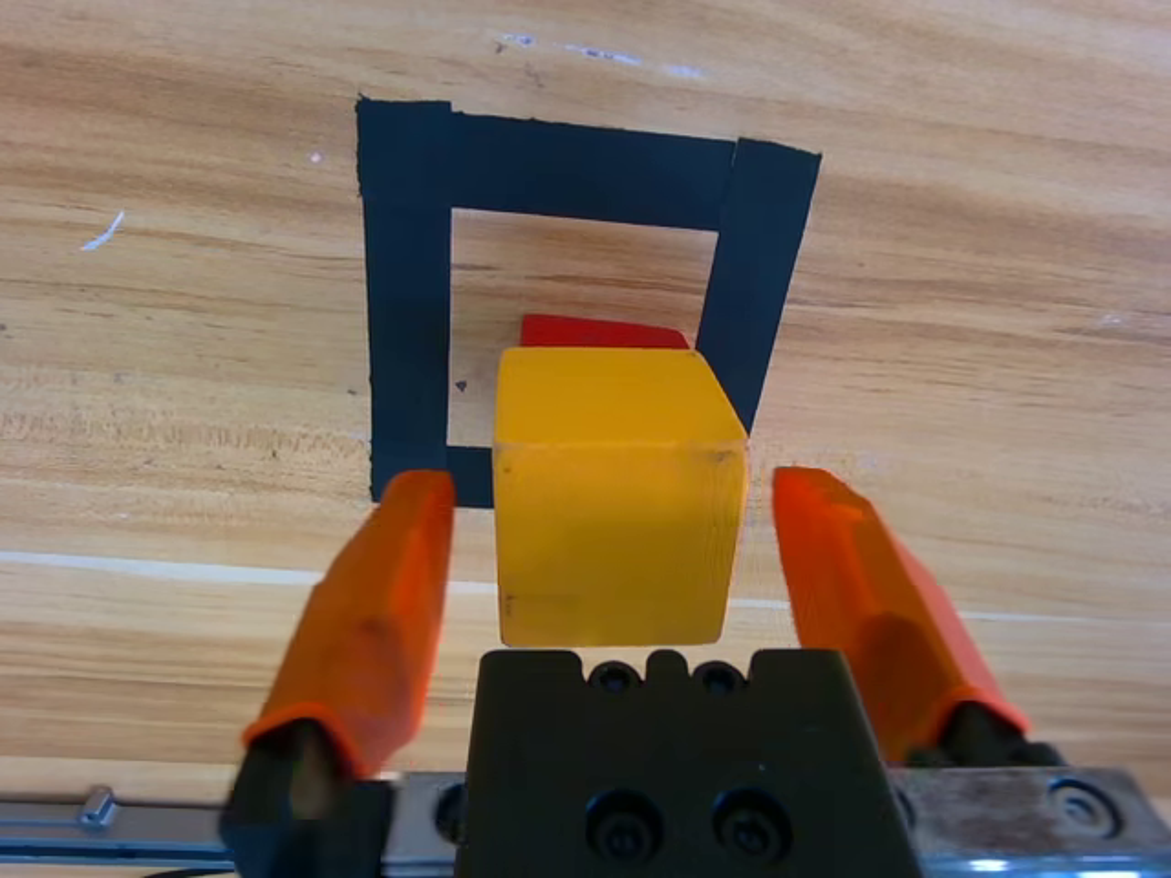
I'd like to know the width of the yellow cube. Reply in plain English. Best guess: 39 mm.
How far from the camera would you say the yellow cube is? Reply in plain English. About 111 mm from the camera.
